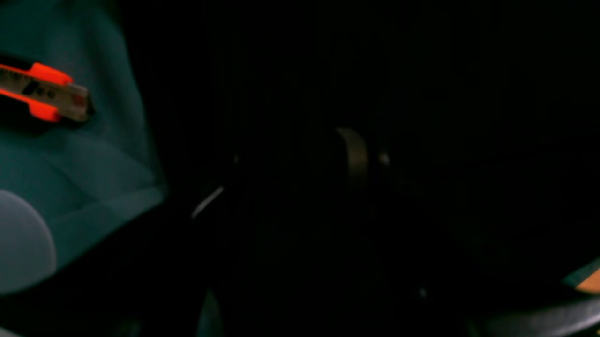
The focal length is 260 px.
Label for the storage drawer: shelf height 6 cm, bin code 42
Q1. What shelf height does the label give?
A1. 6 cm

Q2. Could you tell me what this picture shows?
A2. A large, very dark shape fills most of the view, with a bright orange and black utility knife on a teal surface at the left, a pale rounded object below it, and a bit of orange at the lower right.

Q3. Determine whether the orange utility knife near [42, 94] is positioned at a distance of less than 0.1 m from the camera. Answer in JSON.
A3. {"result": false}

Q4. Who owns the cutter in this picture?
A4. I can't tell from a photo who owns it.

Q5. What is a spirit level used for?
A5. It is used to check whether a surface is perfectly horizontal or vertical.

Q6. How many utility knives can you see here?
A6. Just one

